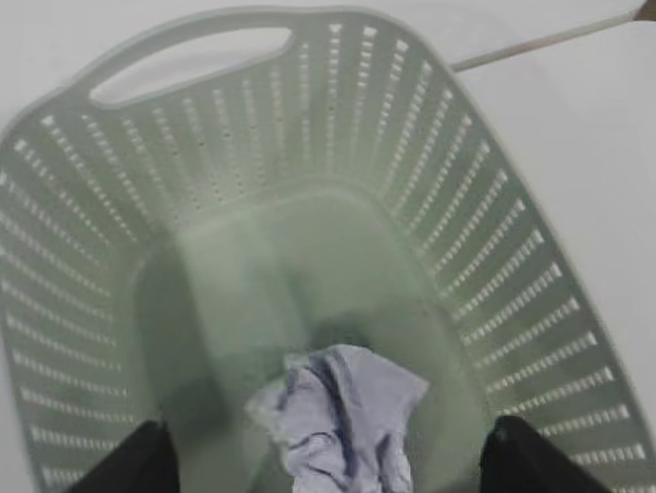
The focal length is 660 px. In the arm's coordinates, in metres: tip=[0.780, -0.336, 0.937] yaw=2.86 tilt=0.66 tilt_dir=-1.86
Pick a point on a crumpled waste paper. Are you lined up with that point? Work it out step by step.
Crumpled waste paper: pixel (338, 473)
Where the gripper would land if lowered straight down: (322, 443)
Gap right in the image ≈ 0.005 m
Gap up in the image ≈ -0.009 m
Image right, in the arm's axes = (cos(yaw), sin(yaw)) = (cos(2.86), sin(2.86)) = (-0.961, 0.278)
Image up, in the arm's axes = (-sin(yaw), cos(yaw)) = (-0.278, -0.961)
Move = gap right × image right + gap up × image up = 0.005 × (-0.961, 0.278) + (-0.009) × (-0.278, -0.961) = (-0.002, 0.010) m
New position = tip + move = (0.780, -0.336) + (-0.002, 0.010) = (0.778, -0.326) m
Length of the move = √((-0.002)² + 0.010²) = 0.010 m
Lined up (within 0.02 m)? 0.010 < 0.02, so yes
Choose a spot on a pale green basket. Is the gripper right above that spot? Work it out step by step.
Pale green basket: pixel (35, 203)
Where the gripper would land if lowered straight down: (322, 443)
Gap right in the image ≈ -0.092 m
Gap up in the image ≈ 0.077 m
Image right, in the arm's axes = (cos(yaw), sin(yaw)) = (cos(2.86), sin(2.86)) = (-0.961, 0.278)
Image up, in the arm's axes = (-sin(yaw), cos(yaw)) = (-0.278, -0.961)
Move = gap right × image right + gap up × image up = -0.092 × (-0.961, 0.278) + 0.077 × (-0.278, -0.961) = (0.067, -0.100) m
New position = tip + move = (0.780, -0.336) + (0.067, -0.100) = (0.847, -0.436) m
Length of the move = √(0.067² + (-0.100)²) = 0.120 m
Lined up (within 0.02 m)? 0.120 ≥ 0.02, so no
